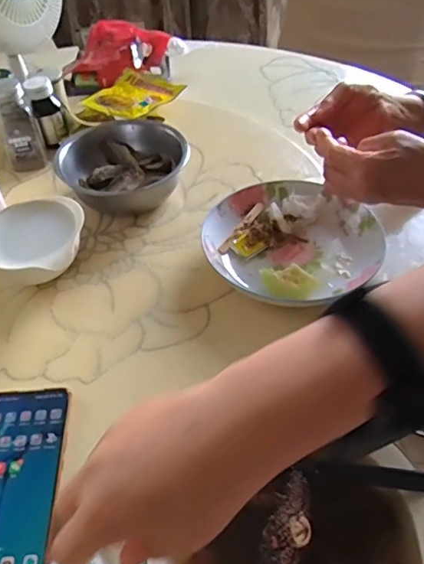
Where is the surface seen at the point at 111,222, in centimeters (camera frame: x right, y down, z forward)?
(-12.3, -7.3, 62.1)

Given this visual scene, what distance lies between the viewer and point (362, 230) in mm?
563

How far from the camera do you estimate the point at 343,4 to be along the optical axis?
1.288 m

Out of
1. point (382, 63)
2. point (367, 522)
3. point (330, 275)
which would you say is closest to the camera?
point (367, 522)

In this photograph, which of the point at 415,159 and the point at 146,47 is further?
the point at 146,47

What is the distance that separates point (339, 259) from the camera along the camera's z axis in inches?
21.76

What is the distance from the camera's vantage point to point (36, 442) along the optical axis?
42.9 centimetres

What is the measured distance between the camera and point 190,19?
149.1cm

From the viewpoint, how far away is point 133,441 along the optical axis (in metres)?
0.239

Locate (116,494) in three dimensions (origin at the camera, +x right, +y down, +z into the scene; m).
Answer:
(-0.044, 0.097, 0.230)

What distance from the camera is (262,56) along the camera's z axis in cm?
94.7

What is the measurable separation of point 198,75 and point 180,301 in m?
0.517

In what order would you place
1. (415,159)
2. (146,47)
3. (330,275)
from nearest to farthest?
(415,159)
(330,275)
(146,47)

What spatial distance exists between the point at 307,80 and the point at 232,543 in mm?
776

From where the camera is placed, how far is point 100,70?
2.711 ft

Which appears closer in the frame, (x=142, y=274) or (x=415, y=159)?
(x=415, y=159)

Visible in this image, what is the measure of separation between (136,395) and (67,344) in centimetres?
9.7

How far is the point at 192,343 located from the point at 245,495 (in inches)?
11.00

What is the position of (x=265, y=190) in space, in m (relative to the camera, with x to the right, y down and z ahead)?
(0.064, -0.110, 0.605)

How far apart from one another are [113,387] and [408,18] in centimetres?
114.8

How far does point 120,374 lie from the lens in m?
0.478

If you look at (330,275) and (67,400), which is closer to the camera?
(67,400)

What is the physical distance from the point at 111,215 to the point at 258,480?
45.8 cm
